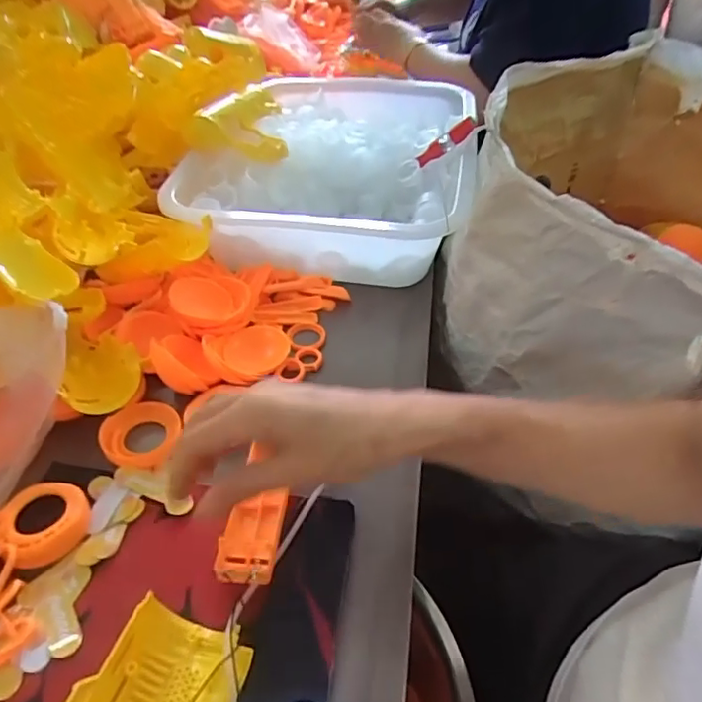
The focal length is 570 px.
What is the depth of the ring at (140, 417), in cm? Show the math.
Edges: (98, 433), (180, 432)
True size ≈ 6.3 cm
Size in pixels = √((180 - 98)² + (433 - 432)²) = 82 px
Depth = focal length × true size / size in pixels = 570 × 6.3 / 82 = 43.8 cm
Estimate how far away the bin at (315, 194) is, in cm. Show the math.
Edges: (166, 178), (467, 210)
True size ≈ 34.5 cm
Size in pixels = √((467 - 166)² + (210 - 178)²) = 303 px
Depth = focal length × true size / size in pixels = 570 × 34.5 / 303 = 64.9 cm
